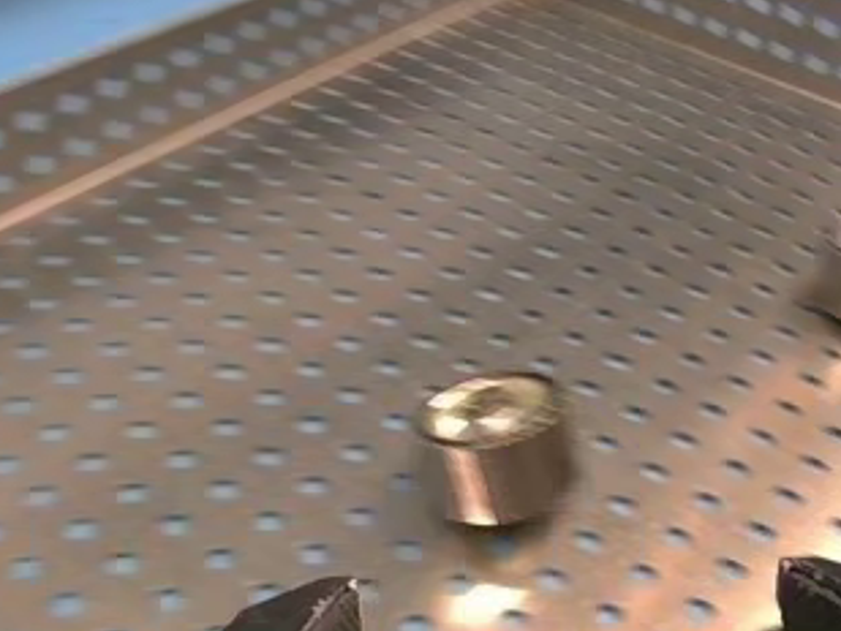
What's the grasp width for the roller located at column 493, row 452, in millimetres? approximately 31 mm
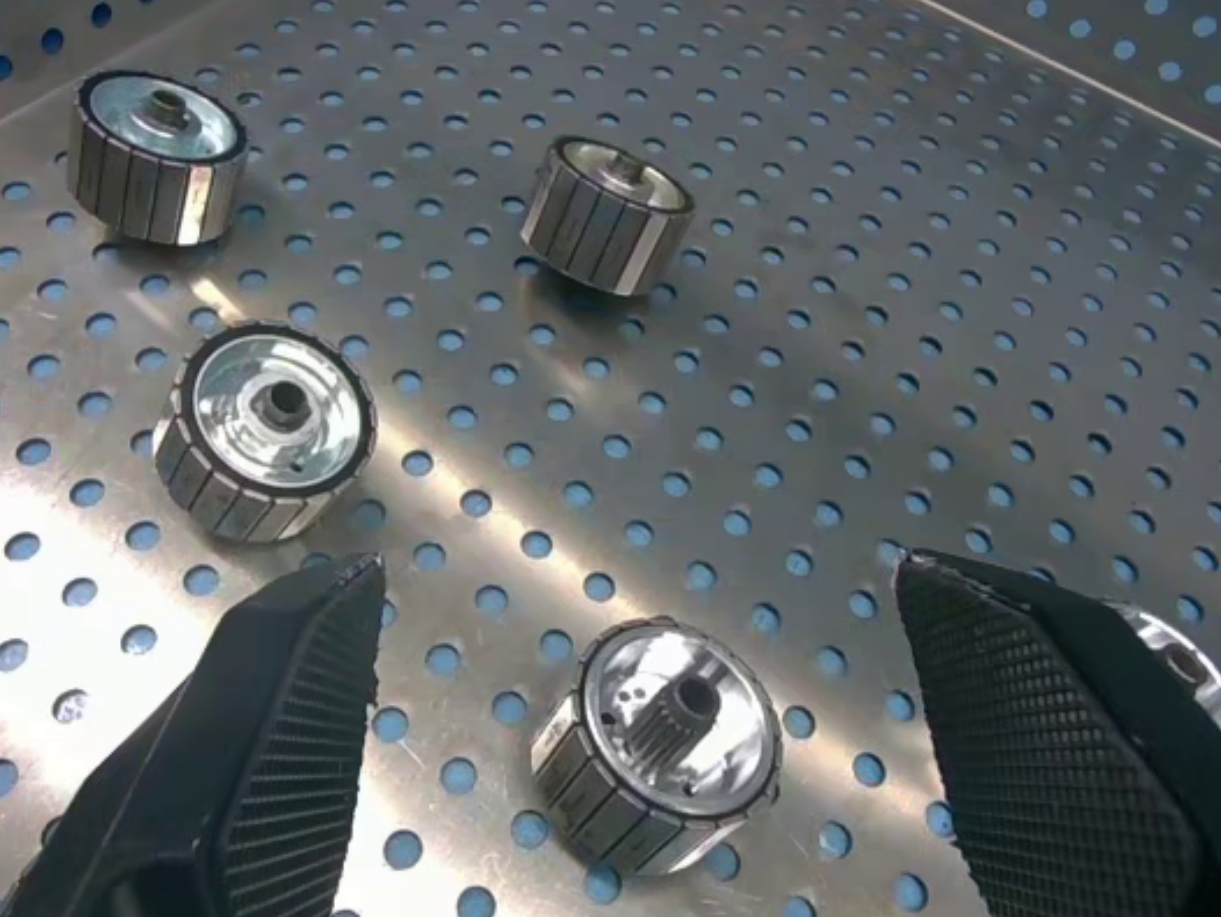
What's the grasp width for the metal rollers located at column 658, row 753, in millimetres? approximately 43 mm
